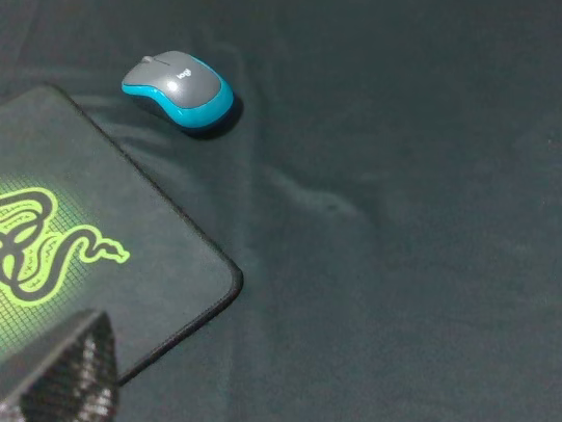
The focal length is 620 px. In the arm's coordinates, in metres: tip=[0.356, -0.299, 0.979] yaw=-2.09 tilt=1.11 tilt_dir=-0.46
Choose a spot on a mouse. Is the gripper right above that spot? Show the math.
Mouse: pixel (179, 87)
Where the gripper would land: below the image
Error right in the image ≈ -0.134 m
Error up in the image ≈ 0.308 m
Image right, in the arm's axes = (cos(yaw), sin(yaw)) = (cos(-2.09), sin(-2.09)) = (-0.496, -0.868)
Image up, in the arm's axes = (-sin(yaw), cos(yaw)) = (0.868, -0.496)
Move = error right × image right + error up × image up = -0.134 × (-0.496, -0.868) + 0.308 × (0.868, -0.496) = (0.334, -0.036) m
Goal = tip + move = (0.356, -0.299) + (0.334, -0.036) = (0.690, -0.335) m
Distance to move = √(0.334² + (-0.036)²) = 0.336 m
Lined up (within 0.02 m)? 0.336 ≥ 0.02, so no
